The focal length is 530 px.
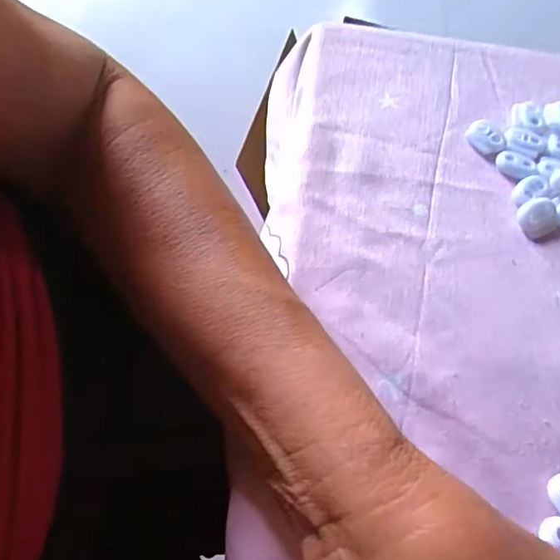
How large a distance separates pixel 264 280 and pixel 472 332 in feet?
0.38

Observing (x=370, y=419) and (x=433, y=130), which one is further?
(x=433, y=130)

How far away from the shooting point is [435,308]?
26.1 cm

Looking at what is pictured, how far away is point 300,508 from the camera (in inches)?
6.68

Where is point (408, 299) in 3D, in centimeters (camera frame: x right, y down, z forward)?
(6.3, 1.0, 26.1)

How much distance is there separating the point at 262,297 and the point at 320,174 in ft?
0.39

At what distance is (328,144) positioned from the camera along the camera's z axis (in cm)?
30.0

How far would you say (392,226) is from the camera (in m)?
0.28

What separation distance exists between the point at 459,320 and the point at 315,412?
120mm

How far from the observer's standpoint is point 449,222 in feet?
0.93

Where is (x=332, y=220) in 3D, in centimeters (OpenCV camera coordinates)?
(2.7, -3.1, 27.9)

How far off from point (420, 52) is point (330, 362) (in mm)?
246

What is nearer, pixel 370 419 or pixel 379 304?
pixel 370 419

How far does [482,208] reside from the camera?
291 millimetres

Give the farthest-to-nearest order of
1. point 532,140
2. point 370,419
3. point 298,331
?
point 532,140, point 298,331, point 370,419

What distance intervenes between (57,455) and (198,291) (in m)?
0.08

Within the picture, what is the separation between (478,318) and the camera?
0.853 ft

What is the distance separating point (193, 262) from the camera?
0.671 feet

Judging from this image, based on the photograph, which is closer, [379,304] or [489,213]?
[379,304]

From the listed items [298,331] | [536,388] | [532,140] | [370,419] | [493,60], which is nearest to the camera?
[370,419]

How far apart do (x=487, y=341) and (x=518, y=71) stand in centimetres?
19.0

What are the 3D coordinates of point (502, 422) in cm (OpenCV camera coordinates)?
(9.8, 6.3, 23.5)

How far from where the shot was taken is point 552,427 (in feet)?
0.78
